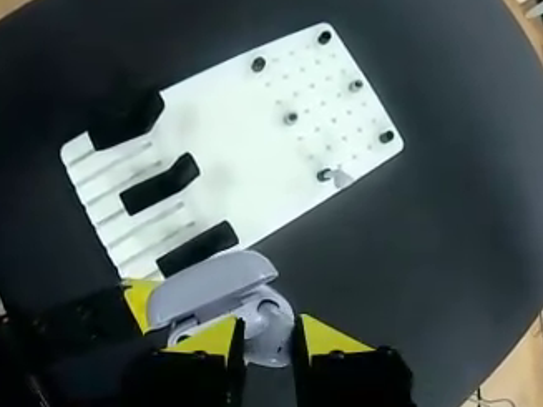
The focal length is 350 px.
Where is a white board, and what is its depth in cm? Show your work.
Pixel: (261, 158)
Endpoints: (191, 76), (273, 232)
Span in the image = √((273 − 191)² + (232 − 76)²) = 176 px
True span ≈ 15.9 cm
Depth = focal length × true span / span in the image = 350 × 15.9 / 176 = 31.6 cm
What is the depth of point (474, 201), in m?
0.370
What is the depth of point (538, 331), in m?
1.203
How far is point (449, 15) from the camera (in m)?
0.400
